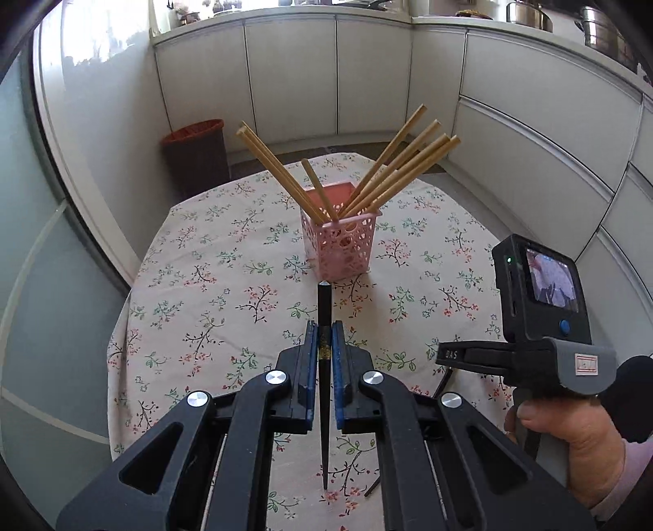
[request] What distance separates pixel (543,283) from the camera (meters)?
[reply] About 0.117 meters.
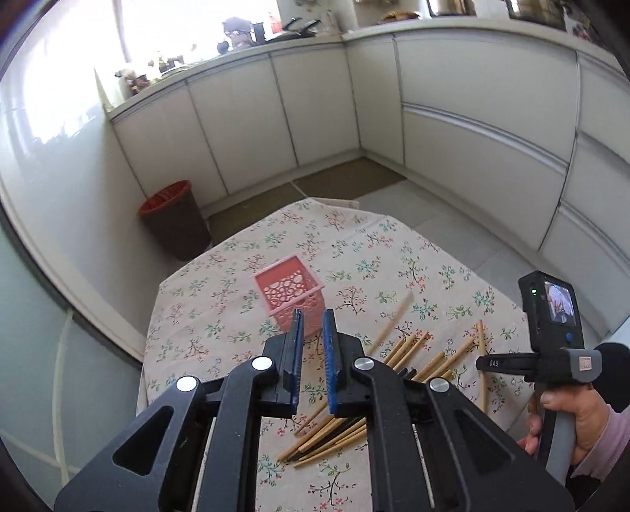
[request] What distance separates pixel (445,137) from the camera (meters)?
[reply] About 0.733 meters.
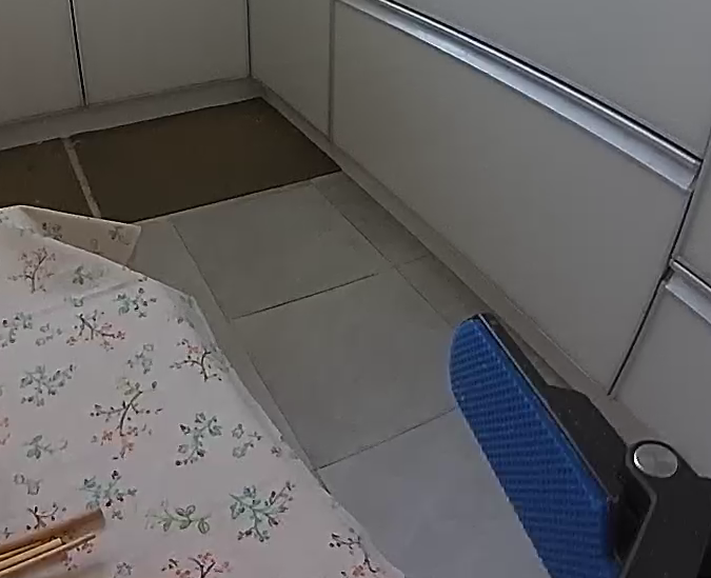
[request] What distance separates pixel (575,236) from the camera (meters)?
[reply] About 0.748 meters.
